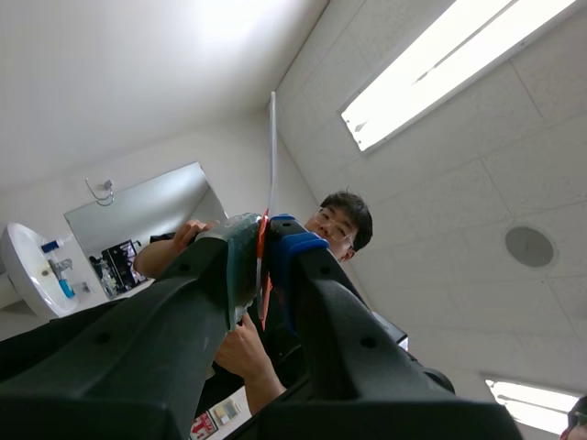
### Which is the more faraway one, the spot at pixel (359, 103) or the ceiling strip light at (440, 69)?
spot at pixel (359, 103)

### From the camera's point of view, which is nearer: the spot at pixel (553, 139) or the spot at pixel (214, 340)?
spot at pixel (214, 340)

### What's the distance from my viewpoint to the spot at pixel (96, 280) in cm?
231

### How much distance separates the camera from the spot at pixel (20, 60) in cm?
125

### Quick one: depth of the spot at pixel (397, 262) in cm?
225

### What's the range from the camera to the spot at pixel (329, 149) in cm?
235

